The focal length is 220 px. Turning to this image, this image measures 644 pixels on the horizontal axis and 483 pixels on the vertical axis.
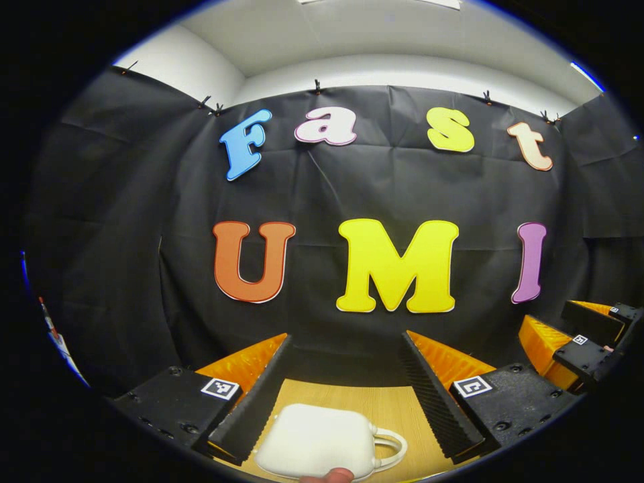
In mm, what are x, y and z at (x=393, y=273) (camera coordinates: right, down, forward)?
(188, 97, 533)

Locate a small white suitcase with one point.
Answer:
(319,439)

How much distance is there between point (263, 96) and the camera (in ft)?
2.456

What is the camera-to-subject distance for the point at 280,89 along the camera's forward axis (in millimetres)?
739

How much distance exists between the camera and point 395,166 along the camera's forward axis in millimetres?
569

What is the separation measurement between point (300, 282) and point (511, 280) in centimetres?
64.3

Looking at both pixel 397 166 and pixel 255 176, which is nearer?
pixel 397 166

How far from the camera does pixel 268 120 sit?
0.698m

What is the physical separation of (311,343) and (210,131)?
1.039 m

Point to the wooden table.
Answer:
[393,409]

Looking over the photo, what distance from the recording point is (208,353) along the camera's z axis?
2.106 feet

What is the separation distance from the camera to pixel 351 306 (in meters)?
0.548

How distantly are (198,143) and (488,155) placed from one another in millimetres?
1161

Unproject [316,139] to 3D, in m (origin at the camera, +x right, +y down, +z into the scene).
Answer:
(-0.029, -0.378, 0.627)

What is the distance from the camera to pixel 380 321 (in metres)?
0.528

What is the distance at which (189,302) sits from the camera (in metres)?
0.649

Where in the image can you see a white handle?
[390,448]

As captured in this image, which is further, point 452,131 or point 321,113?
point 321,113

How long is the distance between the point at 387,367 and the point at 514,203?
2.372ft
